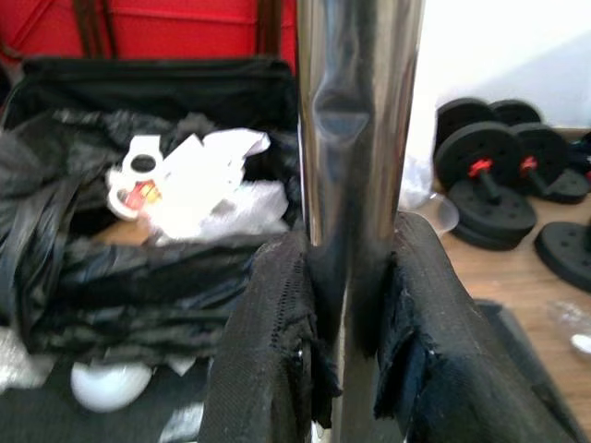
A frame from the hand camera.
(1) Need the closer of the point at (55, 353) and the point at (517, 337) to the camera.
Solution: The point at (55, 353)
(2) Based on this photo, what's the distance between the point at (55, 353) and the point at (499, 230)? No need to be exact.
Solution: Roughly 0.83 metres
(3) Could you work out the distance between the point at (284, 285) and the point at (196, 274)? No need to be exact.
Solution: Roughly 0.45 metres
(4) What's the camera depth reading for the point at (104, 389)? No need to be exact.
Solution: Roughly 0.48 metres
(5) Depth reading at the point at (196, 274)? No need to be exact.
Solution: Roughly 0.49 metres
(6) In terms of distance from the camera, by what margin does the point at (499, 230) exceed the point at (284, 285)? No need to be exact.
Solution: Roughly 0.74 metres
(7) What is the true 3D distance from the point at (184, 214) to the point at (517, 337)? No need to be exact.
Solution: Roughly 0.61 metres
